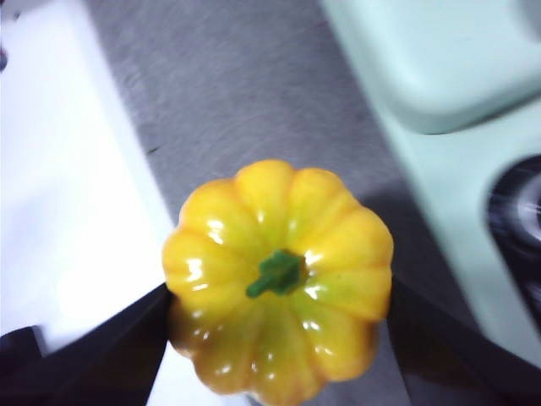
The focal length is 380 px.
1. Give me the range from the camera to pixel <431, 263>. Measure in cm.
Roughly 23.0 centimetres.
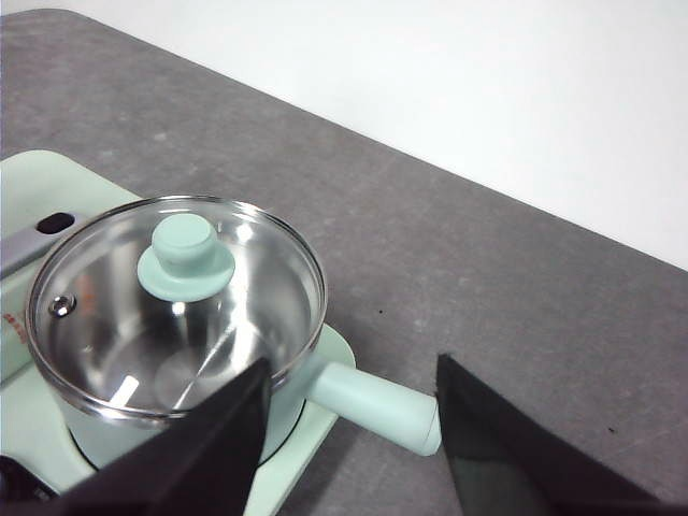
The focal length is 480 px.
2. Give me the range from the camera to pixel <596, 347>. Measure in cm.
Roughly 49.6 centimetres.
